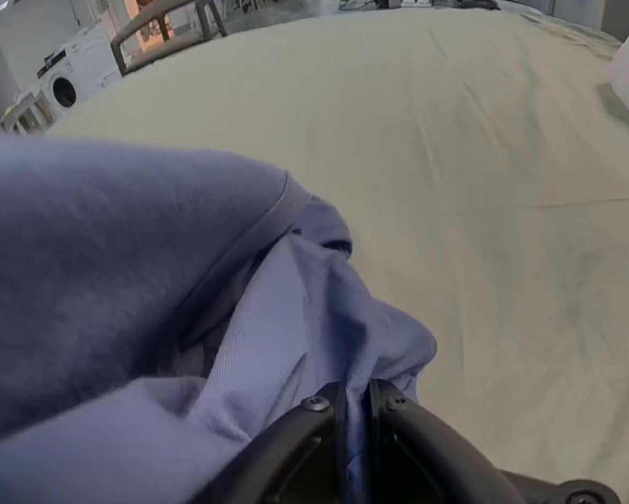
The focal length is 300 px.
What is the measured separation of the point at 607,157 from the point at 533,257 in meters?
0.16

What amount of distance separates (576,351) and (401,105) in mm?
246

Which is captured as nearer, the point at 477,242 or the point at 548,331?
the point at 548,331

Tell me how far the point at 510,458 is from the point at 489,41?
54.8cm

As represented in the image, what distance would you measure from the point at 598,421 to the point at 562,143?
220mm

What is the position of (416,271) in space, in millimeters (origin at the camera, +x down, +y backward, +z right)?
(10, -151, 52)

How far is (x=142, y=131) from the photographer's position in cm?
37.1

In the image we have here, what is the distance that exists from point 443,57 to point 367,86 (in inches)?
5.62

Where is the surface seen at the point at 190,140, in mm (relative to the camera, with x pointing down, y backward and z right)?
(-118, -301, -137)

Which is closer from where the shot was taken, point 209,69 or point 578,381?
point 578,381

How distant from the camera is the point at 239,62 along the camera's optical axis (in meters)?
0.47

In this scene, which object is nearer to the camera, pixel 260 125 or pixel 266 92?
pixel 260 125

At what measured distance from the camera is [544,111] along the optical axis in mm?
217

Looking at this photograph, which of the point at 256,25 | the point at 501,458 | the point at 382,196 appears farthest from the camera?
the point at 256,25

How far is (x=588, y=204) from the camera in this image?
0.15 meters

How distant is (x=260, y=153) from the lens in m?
0.25

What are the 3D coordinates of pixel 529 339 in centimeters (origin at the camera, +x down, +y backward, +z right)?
(4.2, -11.4, 9.9)

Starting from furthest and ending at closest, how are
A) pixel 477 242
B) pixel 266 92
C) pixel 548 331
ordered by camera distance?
pixel 266 92
pixel 477 242
pixel 548 331

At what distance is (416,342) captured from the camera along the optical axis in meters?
0.12

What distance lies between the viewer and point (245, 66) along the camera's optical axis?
446 mm

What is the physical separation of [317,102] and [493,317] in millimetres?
262

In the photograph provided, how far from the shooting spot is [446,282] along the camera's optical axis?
0.468ft

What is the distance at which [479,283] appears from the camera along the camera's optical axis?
13.8cm
